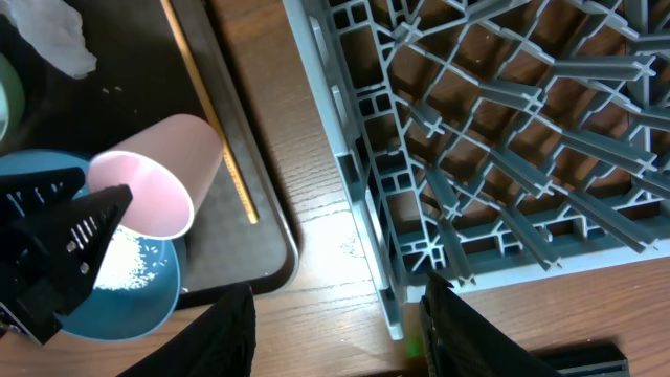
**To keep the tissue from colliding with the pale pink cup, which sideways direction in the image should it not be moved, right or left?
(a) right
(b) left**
a

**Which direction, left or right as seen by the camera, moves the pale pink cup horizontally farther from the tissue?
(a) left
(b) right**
b

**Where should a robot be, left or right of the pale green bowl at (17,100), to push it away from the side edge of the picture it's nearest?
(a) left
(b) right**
a

